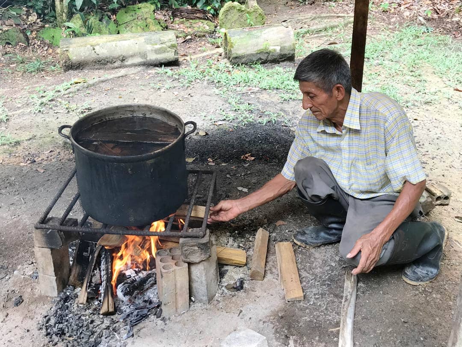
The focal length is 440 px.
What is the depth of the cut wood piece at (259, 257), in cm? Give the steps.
Edges: (262, 228), (256, 280)
Physical size ≈ 38.0 cm
Size in the image = √((262 − 256)² + (280 − 228)²) = 52 px
Distance = focal length × physical size ÷ size in the image = 440 × 38.0 ÷ 52 = 321.5 cm
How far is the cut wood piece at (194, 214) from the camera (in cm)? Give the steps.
Edges: (176, 210), (204, 213)
Physical size ≈ 20.1 cm
Size in the image = √((204 − 176)² + (213 − 210)²) = 28 px
Distance = focal length × physical size ÷ size in the image = 440 × 20.1 ÷ 28 = 315.9 cm
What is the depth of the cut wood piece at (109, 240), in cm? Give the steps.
Edges: (98, 240), (124, 241)
Physical size ≈ 17.6 cm
Size in the image = √((124 − 98)² + (241 − 240)²) = 26 px
Distance = focal length × physical size ÷ size in the image = 440 × 17.6 ÷ 26 = 297.8 cm
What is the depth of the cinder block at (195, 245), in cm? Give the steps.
Edges: (180, 253), (212, 243)
Physical size ≈ 19.9 cm
Size in the image = √((212 − 180)² + (253 − 243)²) = 34 px
Distance = focal length × physical size ÷ size in the image = 440 × 19.9 ÷ 34 = 257.5 cm
